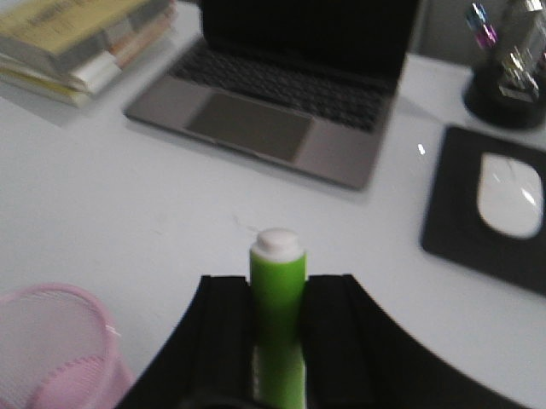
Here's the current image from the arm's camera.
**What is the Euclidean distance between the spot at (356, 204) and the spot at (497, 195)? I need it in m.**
0.138 metres

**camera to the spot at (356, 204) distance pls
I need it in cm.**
43.8 centimetres

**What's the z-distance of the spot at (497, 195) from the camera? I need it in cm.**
42.1 centimetres

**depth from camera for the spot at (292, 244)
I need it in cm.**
10.7 centimetres

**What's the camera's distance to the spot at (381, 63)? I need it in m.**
0.562 metres

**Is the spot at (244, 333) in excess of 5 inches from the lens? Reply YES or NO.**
NO

